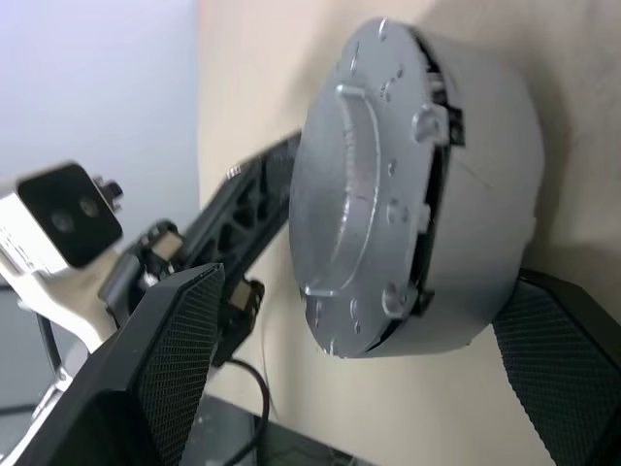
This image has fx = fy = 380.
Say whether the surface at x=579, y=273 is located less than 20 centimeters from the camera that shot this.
yep

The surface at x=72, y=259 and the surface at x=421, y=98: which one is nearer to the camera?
the surface at x=421, y=98

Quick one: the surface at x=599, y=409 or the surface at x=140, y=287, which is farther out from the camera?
the surface at x=140, y=287

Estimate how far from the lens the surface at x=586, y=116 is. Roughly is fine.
approximately 8 centimeters

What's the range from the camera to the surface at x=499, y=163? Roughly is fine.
approximately 7 centimeters

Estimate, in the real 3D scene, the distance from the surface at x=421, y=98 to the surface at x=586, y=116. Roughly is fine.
approximately 4 centimeters

